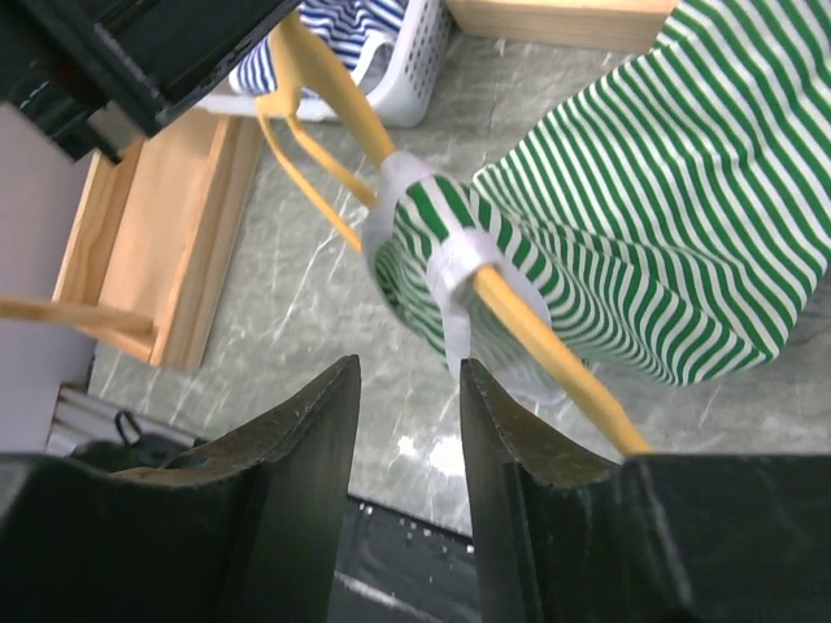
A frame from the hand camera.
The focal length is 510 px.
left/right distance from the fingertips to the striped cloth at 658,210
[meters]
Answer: That's 0.153 m right.
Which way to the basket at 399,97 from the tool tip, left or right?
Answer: Pretty sure it's left.
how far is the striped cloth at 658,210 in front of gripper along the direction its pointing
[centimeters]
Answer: The striped cloth at 658,210: 17.5 cm.
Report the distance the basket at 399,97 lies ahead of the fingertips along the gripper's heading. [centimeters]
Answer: Roughly 29.3 cm ahead of the tips.
